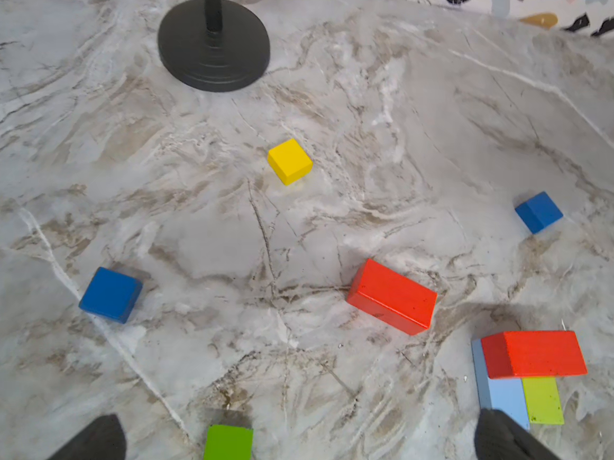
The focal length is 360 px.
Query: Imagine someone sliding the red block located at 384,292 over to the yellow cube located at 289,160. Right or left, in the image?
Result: Left
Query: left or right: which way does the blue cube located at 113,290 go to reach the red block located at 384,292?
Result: Right
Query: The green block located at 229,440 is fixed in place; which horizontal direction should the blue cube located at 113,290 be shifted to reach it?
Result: Right
